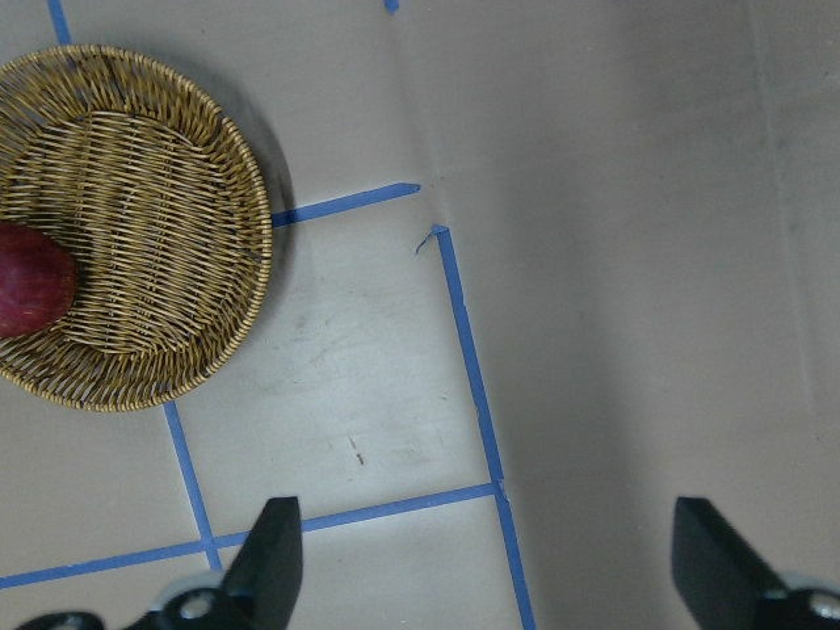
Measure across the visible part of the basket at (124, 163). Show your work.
True span ~ 24.3 cm
Edge pixels: (135, 54), (135, 408)
Apparent span = 408 - 54 = 354 px
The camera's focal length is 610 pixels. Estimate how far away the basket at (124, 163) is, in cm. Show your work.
Distance = focal length * true span / apparent span = 610 * 24.3 / 354 = 41.9 cm
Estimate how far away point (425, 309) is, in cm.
45.7
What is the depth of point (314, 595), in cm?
50.2
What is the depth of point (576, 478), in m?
0.474
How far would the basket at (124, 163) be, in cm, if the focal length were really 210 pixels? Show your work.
Distance = focal length * true span / apparent span = 210 * 24.3 / 354 = 14.4 cm
